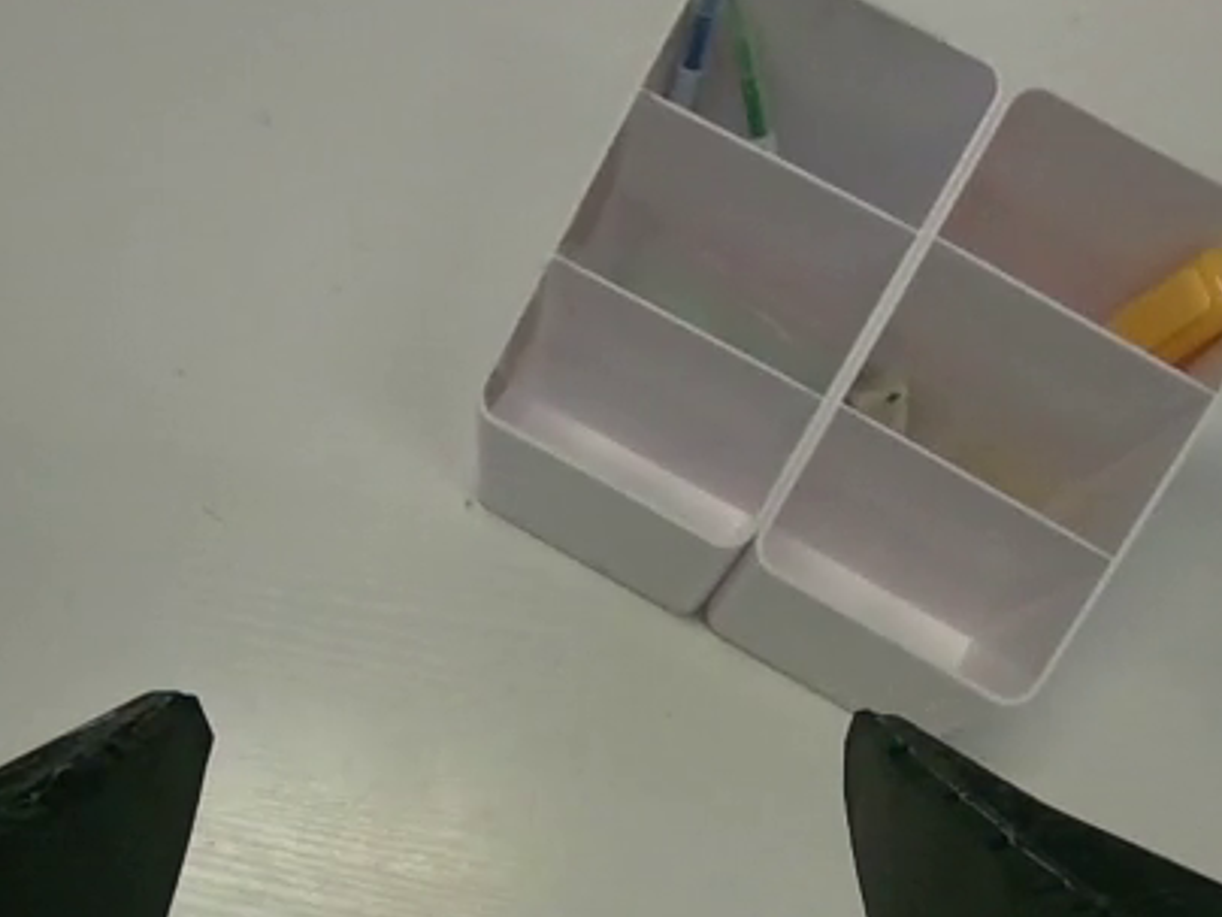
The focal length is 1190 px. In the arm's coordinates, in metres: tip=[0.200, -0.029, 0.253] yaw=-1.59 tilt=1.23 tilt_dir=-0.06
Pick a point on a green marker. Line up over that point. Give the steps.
Green marker: at (736, 13)
Where the gripper would land: (454, 908)
Offset right in the image ~ 0.069 m
Offset up in the image ~ 0.250 m
Image right, in the arm's axes = (cos(yaw), sin(yaw)) = (cos(-1.59), sin(-1.59)) = (-0.019, -1.000)
Image up, in the arm's axes = (-sin(yaw), cos(yaw)) = (1.000, -0.019)
Move = offset right * image right + offset up * image up = 0.069 * (-0.019, -1.000) + 0.250 * (1.000, -0.019) = (0.249, -0.074) m
Goal = tip + move = (0.200, -0.029) + (0.249, -0.074) = (0.449, -0.103) m
Distance to move = sqrt(0.249**2 + (-0.074)**2) = 0.260 m
Lined up already (within 0.02 m)? 0.260 >= 0.02, so no
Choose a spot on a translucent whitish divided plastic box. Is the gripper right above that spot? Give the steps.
Translucent whitish divided plastic box: at (1011, 464)
Where the gripper would land: (454, 908)
Offset right in the image ~ 0.184 m
Offset up in the image ~ 0.150 m
Image right, in the arm's axes = (cos(yaw), sin(yaw)) = (cos(-1.59), sin(-1.59)) = (-0.019, -1.000)
Image up, in the arm's axes = (-sin(yaw), cos(yaw)) = (1.000, -0.019)
Move = offset right * image right + offset up * image up = 0.184 * (-0.019, -1.000) + 0.150 * (1.000, -0.019) = (0.147, -0.187) m
Goal = tip + move = (0.200, -0.029) + (0.147, -0.187) = (0.347, -0.216) m
Distance to move = sqrt(0.147**2 + (-0.187)**2) = 0.238 m
Lined up (within 0.02 m)? 0.238 >= 0.02, so no
